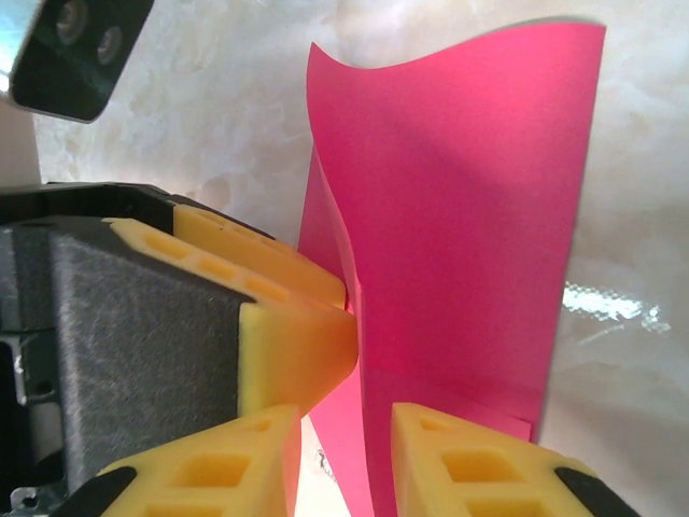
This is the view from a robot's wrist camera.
Taking depth into account, what's the distance between the paper at pixel (463, 215) and pixel (186, 185)?
[A] 15.6 centimeters
[B] 7.1 centimeters
[C] 33.9 centimeters
-> [A] 15.6 centimeters
What's the depth of the paper at pixel (463, 215) in this frame?
[A] 12.1 centimeters
[B] 5.7 centimeters
-> [A] 12.1 centimeters
How far do you reckon pixel (89, 260) is from pixel (250, 339)?
[A] 19.6 centimeters
[B] 10.8 centimeters
[C] 5.9 centimeters
[D] 3.3 centimeters
-> [D] 3.3 centimeters
What's the range from the camera to pixel (620, 154)?
[A] 9.8 centimeters
[B] 19.5 centimeters
[C] 38.7 centimeters
-> [A] 9.8 centimeters
Distance between pixel (172, 491) and pixel (620, 154) please
[A] 15.8 centimeters
[B] 11.2 centimeters
-> [B] 11.2 centimeters
How far back from the lens is pixel (441, 147)?
[A] 6.2 centimeters
[B] 12.7 centimeters
-> [B] 12.7 centimeters
Okay, pixel (250, 339) versus pixel (172, 491): which one's closer to the camera?
[A] pixel (250, 339)
[B] pixel (172, 491)
-> [B] pixel (172, 491)
Camera-to-pixel (617, 345) range?
[A] 18.1 centimeters
[B] 9.6 centimeters
-> [B] 9.6 centimeters
